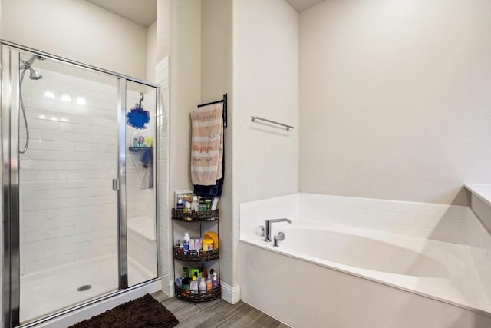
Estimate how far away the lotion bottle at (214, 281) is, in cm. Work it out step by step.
Opposite edges: (215, 272), (214, 288)
Actual span ≈ 13.6 cm
Apparent span = √((215 − 214)² + (288 − 272)²) = 16 px
Focal length ≈ 220 px
Distance = focal length × actual span / apparent span = 220 × 13.6 / 16 = 187.0 cm
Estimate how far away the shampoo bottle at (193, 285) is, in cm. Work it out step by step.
Opposite edges: (194, 275), (194, 293)
Actual span ≈ 15.3 cm
Apparent span = 293 − 275 = 18 px
Distance = focal length × actual span / apparent span = 220 × 15.3 / 18 = 187.0 cm
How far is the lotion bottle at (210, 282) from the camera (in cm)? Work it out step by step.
Opposite edges: (209, 274), (209, 291)
Actual span ≈ 14.1 cm
Apparent span = 291 − 274 = 17 px
Distance = focal length × actual span / apparent span = 220 × 14.1 / 17 = 182.5 cm
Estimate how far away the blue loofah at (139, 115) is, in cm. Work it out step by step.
Opposite edges: (126, 117), (149, 117)
Actual span ≈ 22.8 cm
Apparent span = 149 − 126 = 23 px
Distance = focal length × actual span / apparent span = 220 × 22.8 / 23 = 218.1 cm
